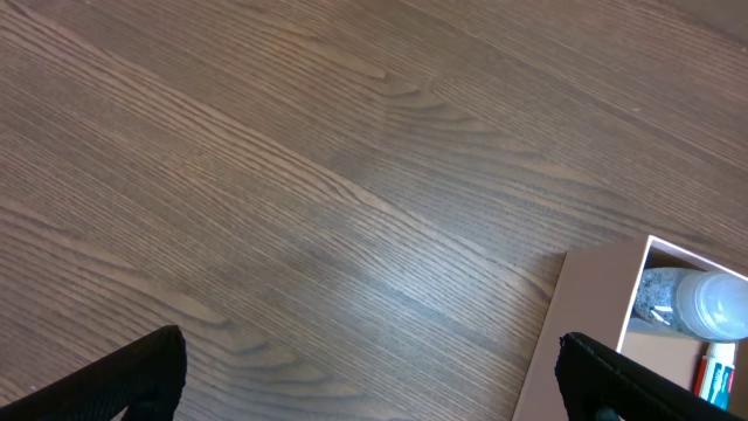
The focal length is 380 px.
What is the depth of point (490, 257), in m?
0.361
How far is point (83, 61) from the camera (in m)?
0.370
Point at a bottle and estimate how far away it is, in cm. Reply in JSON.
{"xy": [692, 302], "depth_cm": 24.0}
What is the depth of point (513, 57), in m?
0.414
